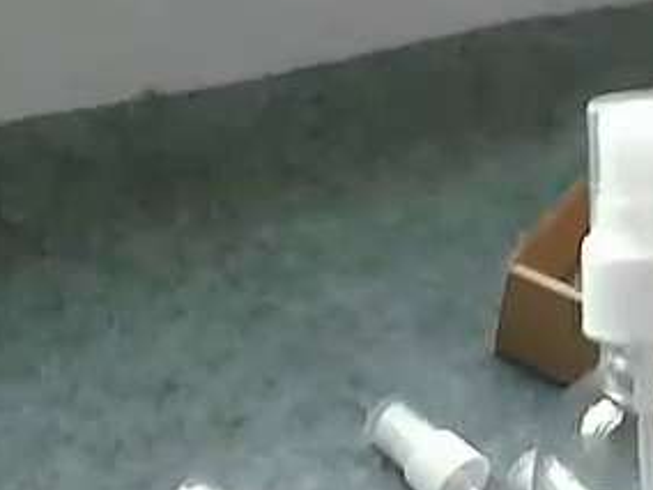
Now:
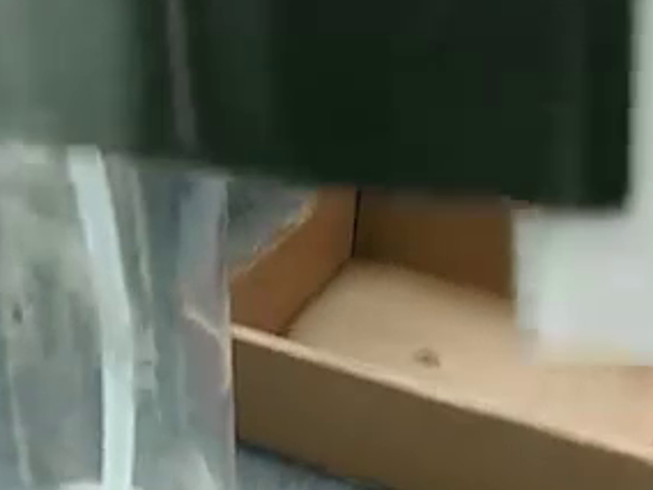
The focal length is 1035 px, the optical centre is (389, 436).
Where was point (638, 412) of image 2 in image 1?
out of view
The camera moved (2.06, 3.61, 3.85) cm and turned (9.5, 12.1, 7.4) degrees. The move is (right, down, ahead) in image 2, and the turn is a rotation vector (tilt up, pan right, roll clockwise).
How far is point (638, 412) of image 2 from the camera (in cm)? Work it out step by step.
Same point in image 1: out of view, so can't triangulate
Depth by eye: about 39.3 cm
